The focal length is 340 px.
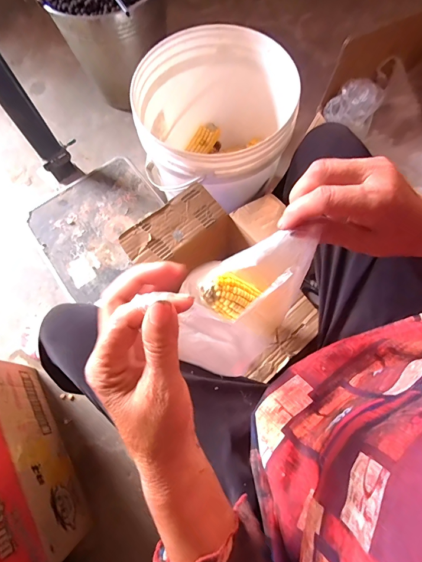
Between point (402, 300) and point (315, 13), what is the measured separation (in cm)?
128.5

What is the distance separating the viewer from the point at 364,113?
0.735m

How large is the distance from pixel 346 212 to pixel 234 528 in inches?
9.43

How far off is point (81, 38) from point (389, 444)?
1.011 m

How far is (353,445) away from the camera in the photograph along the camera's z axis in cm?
24.7

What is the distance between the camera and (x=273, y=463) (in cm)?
33.1

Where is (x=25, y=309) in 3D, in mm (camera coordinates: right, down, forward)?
(-474, 73, 850)

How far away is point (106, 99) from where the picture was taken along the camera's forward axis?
1.028m

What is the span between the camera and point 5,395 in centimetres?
63.1

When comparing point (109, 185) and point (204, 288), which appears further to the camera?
point (109, 185)

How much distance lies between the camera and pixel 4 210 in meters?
0.956

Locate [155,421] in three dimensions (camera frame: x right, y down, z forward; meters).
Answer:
(-0.033, 0.084, 0.199)

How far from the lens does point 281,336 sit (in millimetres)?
523

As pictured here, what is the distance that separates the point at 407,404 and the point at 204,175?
46.0cm

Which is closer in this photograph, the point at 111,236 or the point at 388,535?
the point at 388,535

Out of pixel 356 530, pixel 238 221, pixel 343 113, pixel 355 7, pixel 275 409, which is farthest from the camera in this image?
pixel 355 7

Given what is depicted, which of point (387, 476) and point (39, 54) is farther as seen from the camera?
point (39, 54)

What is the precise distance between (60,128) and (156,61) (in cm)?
56.7

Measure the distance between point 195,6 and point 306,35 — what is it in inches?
17.21

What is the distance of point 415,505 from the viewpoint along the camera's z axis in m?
0.171

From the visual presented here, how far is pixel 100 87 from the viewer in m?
0.987

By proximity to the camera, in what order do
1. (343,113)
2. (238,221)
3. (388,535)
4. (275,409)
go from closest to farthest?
(388,535) < (275,409) < (238,221) < (343,113)

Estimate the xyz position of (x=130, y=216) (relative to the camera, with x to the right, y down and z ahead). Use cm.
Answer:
(-19.9, -15.9, 82.2)
